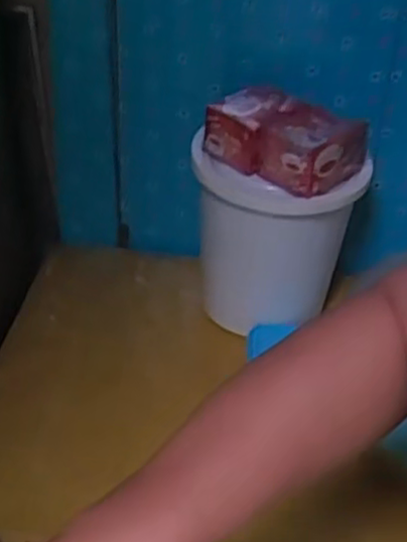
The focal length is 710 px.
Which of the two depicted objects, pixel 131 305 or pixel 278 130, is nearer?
pixel 278 130

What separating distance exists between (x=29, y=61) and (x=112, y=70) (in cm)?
12.8

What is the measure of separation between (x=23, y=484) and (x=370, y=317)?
59.5cm

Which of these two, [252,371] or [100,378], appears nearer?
[252,371]

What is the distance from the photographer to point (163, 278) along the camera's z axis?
114.7 centimetres

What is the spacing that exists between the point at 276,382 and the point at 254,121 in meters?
0.594

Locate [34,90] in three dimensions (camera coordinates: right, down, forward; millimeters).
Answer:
(-270, -287, 1176)

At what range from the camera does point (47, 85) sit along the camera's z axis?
1.182 m

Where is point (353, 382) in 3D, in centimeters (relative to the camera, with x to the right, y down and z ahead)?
(7.8, 5.8, 36.6)

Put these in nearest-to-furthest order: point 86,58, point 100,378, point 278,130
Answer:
point 278,130 < point 100,378 < point 86,58

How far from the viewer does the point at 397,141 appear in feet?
3.618

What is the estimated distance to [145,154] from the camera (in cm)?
116.4

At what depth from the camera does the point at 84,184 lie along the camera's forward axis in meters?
1.241

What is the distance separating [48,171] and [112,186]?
0.109m

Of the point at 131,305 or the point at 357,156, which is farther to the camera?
the point at 131,305

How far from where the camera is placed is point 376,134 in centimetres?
108.8

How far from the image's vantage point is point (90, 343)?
41.96 inches

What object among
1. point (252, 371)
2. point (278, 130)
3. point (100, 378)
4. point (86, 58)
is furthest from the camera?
point (86, 58)

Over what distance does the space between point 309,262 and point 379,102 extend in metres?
0.275

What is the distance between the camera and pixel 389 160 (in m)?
1.122

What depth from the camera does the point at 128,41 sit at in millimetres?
1165

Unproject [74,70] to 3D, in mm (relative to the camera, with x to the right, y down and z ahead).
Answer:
(-205, -316, 1167)

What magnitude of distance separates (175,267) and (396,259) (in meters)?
0.349
